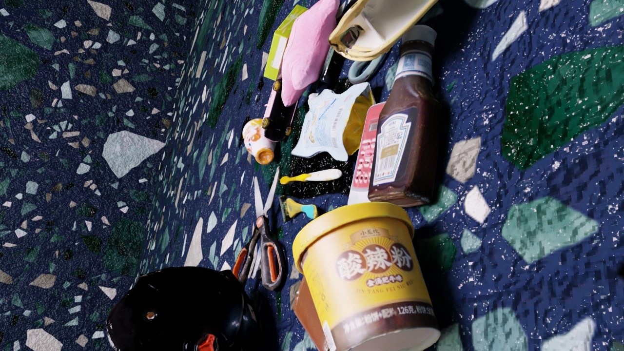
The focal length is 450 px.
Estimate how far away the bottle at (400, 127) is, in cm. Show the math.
Edge pixels: (424, 25), (400, 206)
Real span across the line of sight ≈ 19.3 cm
Apparent span = √((424 - 400)² + (206 - 25)²) = 183 px
Distance = focal length × real span / apparent span = 450 × 19.3 / 183 = 47.5 cm
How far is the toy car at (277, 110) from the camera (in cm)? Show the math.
Edge pixels: (281, 77), (264, 136)
Real span across the line of sight ≈ 11.3 cm
Apparent span = √((281 - 264)² + (136 - 77)²) = 61 px
Distance = focal length × real span / apparent span = 450 × 11.3 / 61 = 83.4 cm
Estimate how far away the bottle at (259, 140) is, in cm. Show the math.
Edge pixels: (247, 122), (270, 162)
Real span across the line of sight ≈ 8.9 cm
Apparent span = √((270 - 247)² + (162 - 122)²) = 46 px
Distance = focal length × real span / apparent span = 450 × 8.9 / 46 = 87.1 cm
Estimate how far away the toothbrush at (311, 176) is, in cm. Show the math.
Edge pixels: (280, 182), (342, 173)
Real span across the line of sight ≈ 9.7 cm
Apparent span = √((342 - 280)² + (182 - 173)²) = 63 px
Distance = focal length × real span / apparent span = 450 × 9.7 / 63 = 69.3 cm
